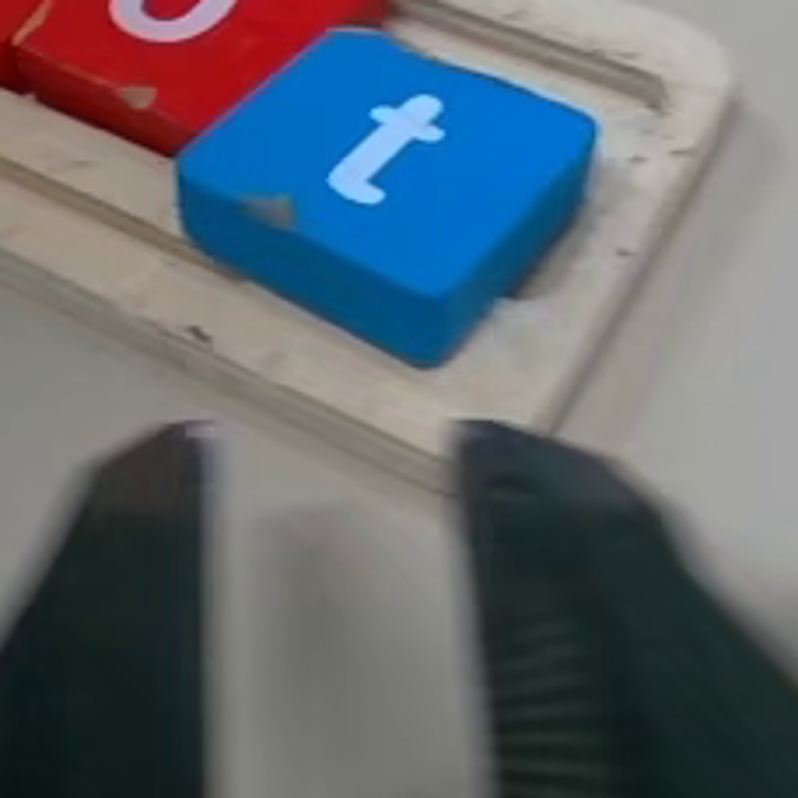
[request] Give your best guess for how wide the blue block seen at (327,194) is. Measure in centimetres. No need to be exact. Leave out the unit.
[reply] 3
